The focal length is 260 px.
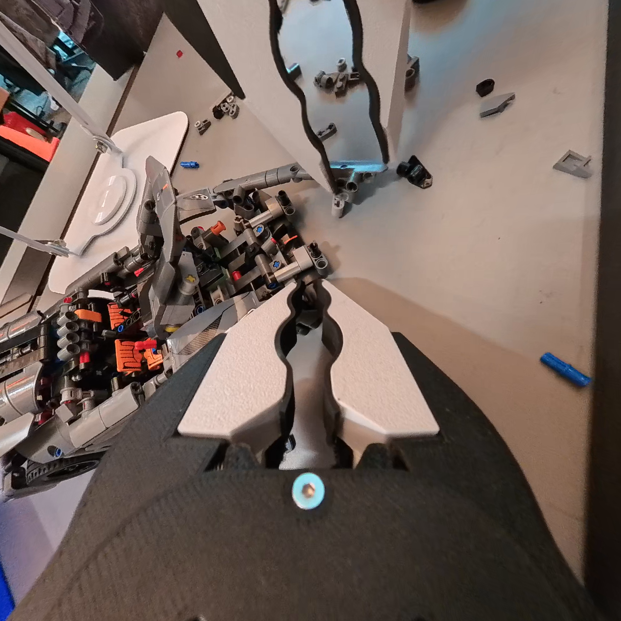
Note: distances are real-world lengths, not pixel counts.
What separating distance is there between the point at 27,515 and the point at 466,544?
0.35 meters

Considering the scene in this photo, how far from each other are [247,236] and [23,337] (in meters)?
0.15

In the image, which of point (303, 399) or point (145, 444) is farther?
point (303, 399)

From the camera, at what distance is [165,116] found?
304 millimetres

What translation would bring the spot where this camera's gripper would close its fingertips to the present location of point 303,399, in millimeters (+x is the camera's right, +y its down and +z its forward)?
(-4, 67, -1)

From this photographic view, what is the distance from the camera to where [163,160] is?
0.28 metres

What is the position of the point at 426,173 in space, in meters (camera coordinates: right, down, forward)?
(0.067, -0.080, 0.152)

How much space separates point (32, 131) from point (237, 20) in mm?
4222

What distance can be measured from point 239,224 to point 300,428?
13.9 cm

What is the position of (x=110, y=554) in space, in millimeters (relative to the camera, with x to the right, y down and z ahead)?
(-32, 39, 42)

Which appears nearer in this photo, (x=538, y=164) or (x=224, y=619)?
(x=224, y=619)

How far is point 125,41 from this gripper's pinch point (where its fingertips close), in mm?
504

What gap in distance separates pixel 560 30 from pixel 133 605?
0.908ft

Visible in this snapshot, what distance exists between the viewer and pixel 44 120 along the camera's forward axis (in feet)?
9.90

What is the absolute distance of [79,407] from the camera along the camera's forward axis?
0.507ft

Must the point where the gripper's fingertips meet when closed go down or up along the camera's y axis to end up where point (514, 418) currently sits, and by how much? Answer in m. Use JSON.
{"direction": "down", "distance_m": 0.061}

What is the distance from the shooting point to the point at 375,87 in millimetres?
117

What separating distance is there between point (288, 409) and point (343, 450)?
0.08 meters

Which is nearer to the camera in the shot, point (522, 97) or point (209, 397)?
point (209, 397)

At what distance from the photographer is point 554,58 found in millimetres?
141

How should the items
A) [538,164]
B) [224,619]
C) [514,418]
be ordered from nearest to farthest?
1. [224,619]
2. [514,418]
3. [538,164]

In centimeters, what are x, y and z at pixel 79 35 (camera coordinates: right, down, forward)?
(-31.6, -37.6, 35.6)

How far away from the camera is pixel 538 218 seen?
0.411ft

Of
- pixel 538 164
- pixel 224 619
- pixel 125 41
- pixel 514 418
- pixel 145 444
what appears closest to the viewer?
pixel 224 619

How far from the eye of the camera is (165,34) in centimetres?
37.7

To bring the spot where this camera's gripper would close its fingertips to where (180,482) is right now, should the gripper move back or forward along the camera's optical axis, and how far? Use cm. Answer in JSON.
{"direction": "back", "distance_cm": 9.8}

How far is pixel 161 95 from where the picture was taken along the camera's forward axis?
331 millimetres
